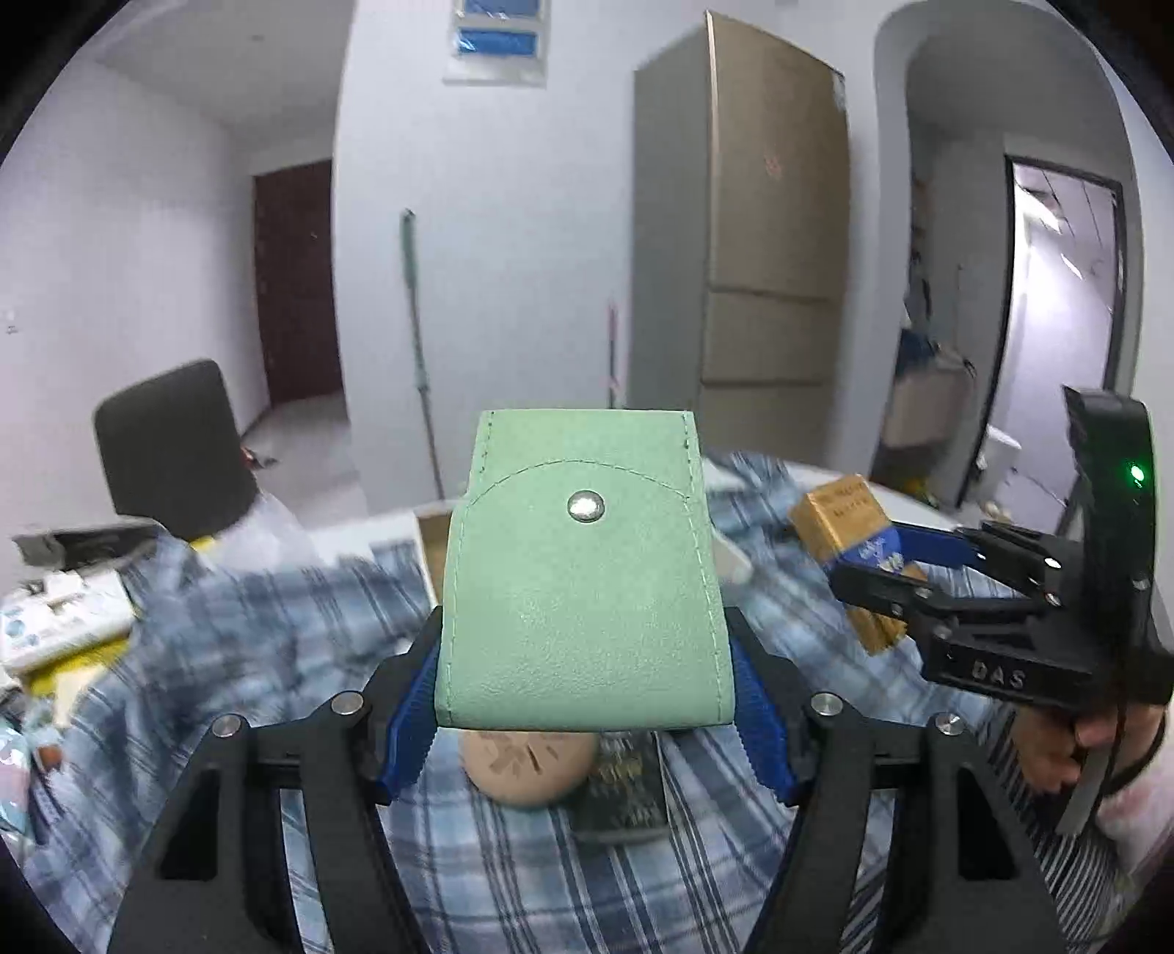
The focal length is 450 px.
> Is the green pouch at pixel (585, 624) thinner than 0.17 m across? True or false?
true
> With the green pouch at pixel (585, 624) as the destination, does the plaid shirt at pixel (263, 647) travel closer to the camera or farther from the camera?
closer
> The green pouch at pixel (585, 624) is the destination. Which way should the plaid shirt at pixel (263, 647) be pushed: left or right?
right
